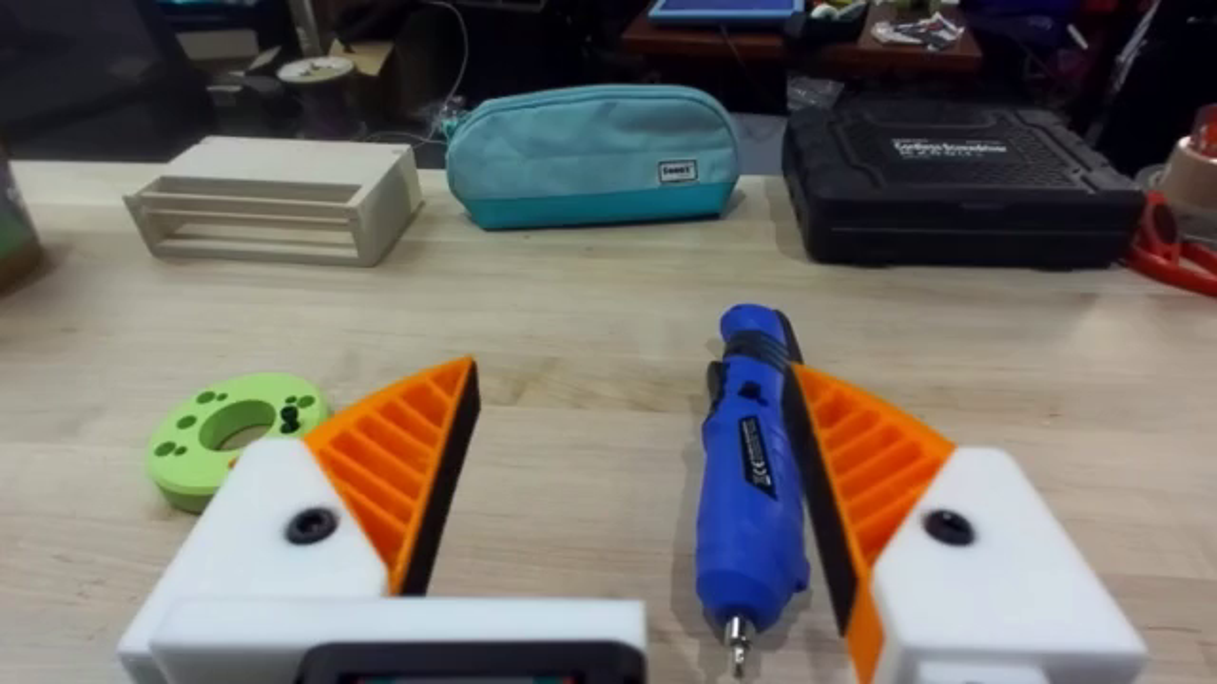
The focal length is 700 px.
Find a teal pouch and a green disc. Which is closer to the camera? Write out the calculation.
Teal pouch: pixel (598, 152), depth ≈ 55.1 cm
Green disc: pixel (231, 415), depth ≈ 38.5 cm
Comparison: 38.5 < 55.1
Closer: green disc
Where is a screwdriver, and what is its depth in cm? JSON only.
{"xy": [753, 570], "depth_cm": 27.6}
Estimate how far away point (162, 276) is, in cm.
52.4
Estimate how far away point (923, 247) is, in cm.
50.9
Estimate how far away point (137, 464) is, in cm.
37.7
